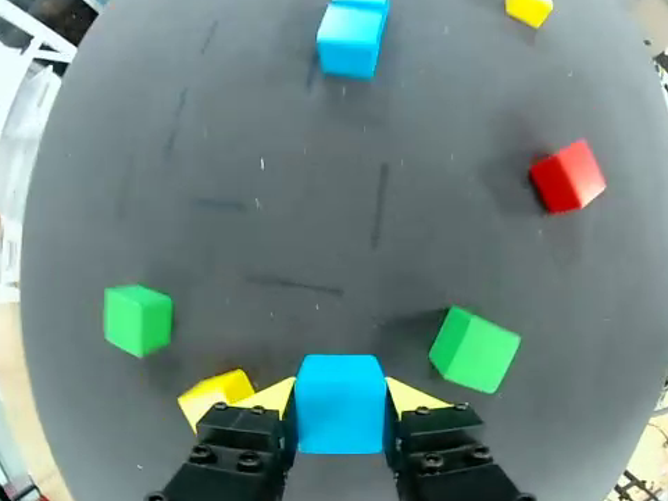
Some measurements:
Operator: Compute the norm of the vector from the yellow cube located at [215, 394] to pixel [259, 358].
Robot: 3.3 centimetres
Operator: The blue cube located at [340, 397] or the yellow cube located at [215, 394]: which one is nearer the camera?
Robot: the blue cube
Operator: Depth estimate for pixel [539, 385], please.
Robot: 13.4 centimetres
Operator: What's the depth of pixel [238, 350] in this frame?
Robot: 14.8 centimetres
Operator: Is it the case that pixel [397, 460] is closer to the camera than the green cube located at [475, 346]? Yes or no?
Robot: yes
